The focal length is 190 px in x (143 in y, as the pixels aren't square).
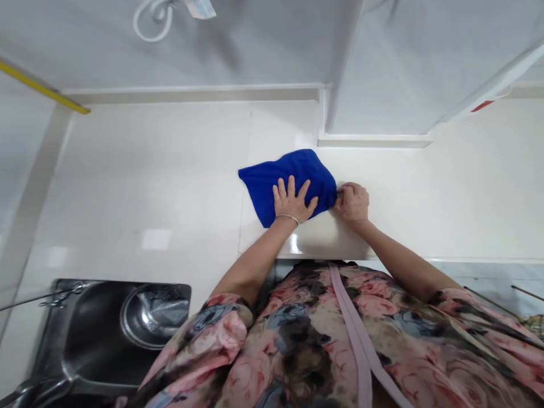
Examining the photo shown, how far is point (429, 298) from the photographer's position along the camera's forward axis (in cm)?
24.7

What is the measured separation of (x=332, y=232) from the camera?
1.480 feet

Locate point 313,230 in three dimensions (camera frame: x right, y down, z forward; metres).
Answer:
(0.104, 0.086, 0.449)

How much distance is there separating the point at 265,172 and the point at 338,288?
385 millimetres

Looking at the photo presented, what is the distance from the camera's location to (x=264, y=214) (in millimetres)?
487

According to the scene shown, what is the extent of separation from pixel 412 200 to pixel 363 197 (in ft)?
0.942

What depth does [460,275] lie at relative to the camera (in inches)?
42.86

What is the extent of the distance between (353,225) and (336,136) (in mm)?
301

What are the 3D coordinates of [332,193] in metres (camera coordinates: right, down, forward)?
(0.159, -0.037, 0.467)

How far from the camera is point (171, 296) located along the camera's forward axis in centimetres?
68.7

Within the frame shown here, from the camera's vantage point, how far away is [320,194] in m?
0.471

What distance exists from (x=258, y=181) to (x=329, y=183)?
188mm

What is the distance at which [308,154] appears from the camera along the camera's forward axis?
1.627 feet

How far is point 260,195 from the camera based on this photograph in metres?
0.494

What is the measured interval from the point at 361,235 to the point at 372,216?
303 millimetres

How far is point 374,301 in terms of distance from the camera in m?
0.224

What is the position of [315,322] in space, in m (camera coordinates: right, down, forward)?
(0.050, 0.176, 0.204)

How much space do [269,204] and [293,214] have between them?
0.084 m
